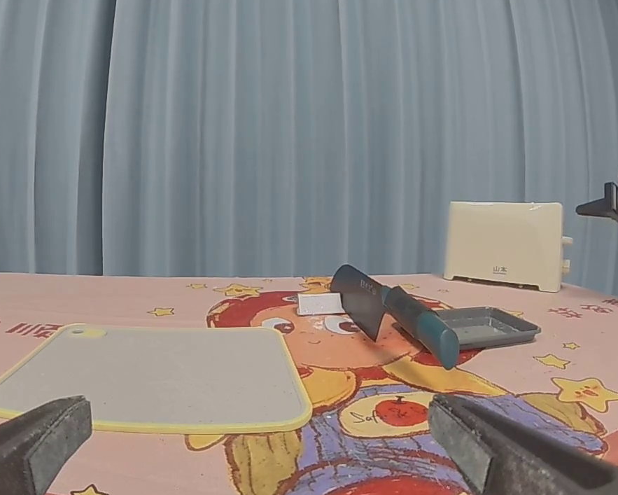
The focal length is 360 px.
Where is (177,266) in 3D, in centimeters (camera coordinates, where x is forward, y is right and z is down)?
(115.4, -43.3, 6.6)

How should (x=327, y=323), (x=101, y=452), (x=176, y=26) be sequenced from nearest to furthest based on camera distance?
1. (x=101, y=452)
2. (x=327, y=323)
3. (x=176, y=26)

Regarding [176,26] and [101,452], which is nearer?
[101,452]

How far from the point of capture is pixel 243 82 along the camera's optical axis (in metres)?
1.131

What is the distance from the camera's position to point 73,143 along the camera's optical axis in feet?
3.281

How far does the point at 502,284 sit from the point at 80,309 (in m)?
0.727

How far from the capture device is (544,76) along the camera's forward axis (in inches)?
53.84

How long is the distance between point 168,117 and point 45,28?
1.936ft

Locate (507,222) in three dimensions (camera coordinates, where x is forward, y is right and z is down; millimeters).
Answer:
(653, 374, -43)

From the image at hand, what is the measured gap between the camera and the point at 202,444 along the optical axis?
8.16 inches

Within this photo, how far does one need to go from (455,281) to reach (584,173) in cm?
127.5

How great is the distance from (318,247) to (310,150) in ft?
1.085

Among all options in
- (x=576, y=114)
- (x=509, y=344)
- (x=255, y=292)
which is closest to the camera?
(x=509, y=344)

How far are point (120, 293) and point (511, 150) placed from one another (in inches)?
58.89

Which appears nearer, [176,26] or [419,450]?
[419,450]

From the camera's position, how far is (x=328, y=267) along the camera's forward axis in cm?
126.2

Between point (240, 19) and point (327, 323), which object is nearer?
point (327, 323)

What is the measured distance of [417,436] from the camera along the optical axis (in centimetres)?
22.9

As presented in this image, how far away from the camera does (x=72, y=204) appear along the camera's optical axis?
40.06 inches

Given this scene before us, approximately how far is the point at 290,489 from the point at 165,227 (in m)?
1.068

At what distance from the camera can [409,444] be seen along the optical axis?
219 mm

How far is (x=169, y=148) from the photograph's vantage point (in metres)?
1.092

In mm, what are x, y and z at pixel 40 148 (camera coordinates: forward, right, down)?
(990, -891, -331)
